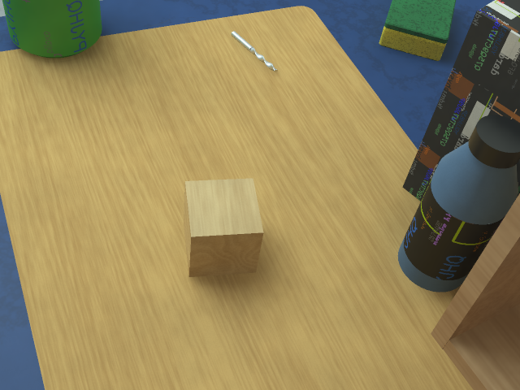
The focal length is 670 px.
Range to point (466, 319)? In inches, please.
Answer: 15.8 inches
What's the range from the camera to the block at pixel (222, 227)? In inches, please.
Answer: 16.3 inches
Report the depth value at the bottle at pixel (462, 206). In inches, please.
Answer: 15.3 inches
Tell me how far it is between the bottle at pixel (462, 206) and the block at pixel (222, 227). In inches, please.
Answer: 5.7 inches
